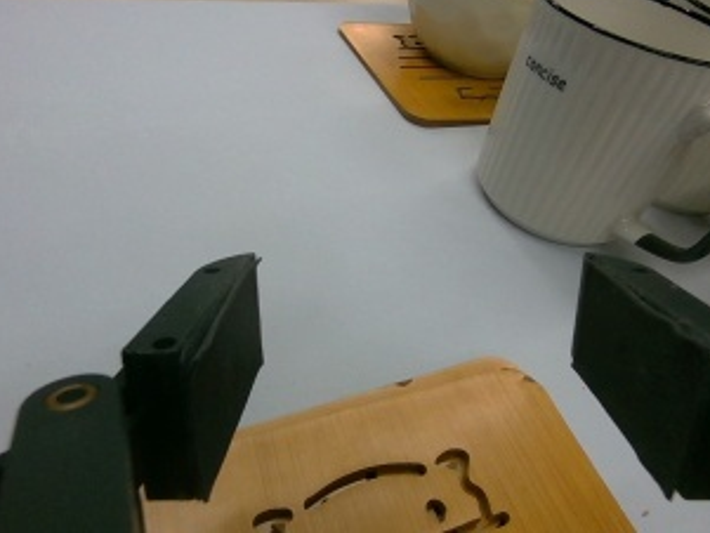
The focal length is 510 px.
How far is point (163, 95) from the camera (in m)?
0.275
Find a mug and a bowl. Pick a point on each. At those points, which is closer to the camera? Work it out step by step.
Mug: pixel (626, 69), depth ≈ 18.5 cm
Bowl: pixel (470, 15), depth ≈ 30.9 cm
Comparison: 18.5 < 30.9
Closer: mug
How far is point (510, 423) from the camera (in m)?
0.161
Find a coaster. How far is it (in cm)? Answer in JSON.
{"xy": [442, 97], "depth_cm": 32.6}
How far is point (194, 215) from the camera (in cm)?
21.6
